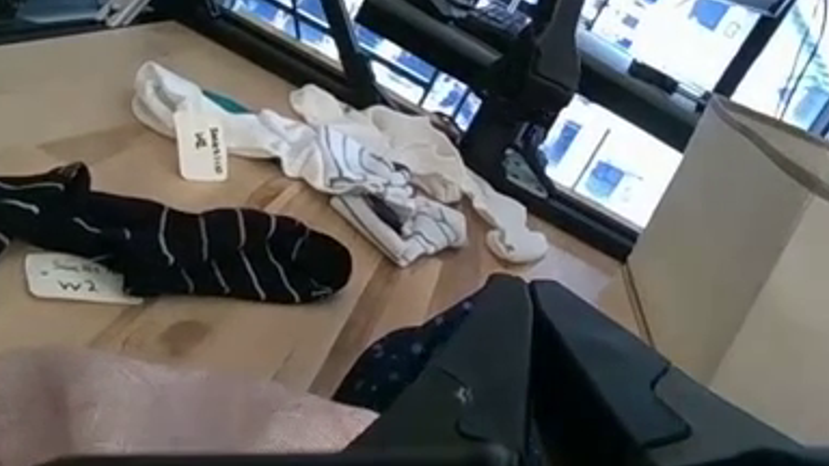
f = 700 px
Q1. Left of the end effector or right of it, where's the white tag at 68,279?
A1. Left.

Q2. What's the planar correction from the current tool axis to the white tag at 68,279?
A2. Left 20.4 cm, then down 10.1 cm.

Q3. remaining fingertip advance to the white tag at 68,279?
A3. 19.8 cm.

